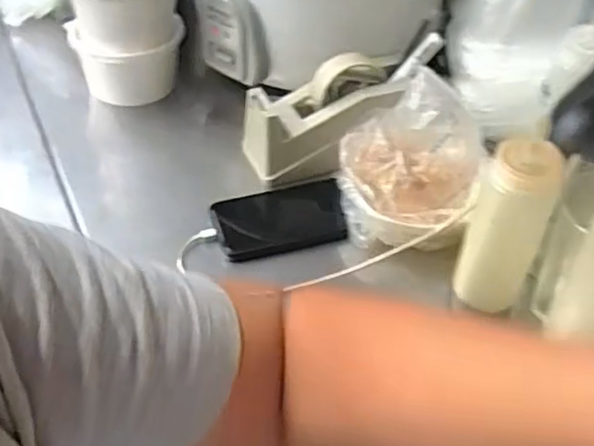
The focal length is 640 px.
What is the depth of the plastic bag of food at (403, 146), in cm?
62.3
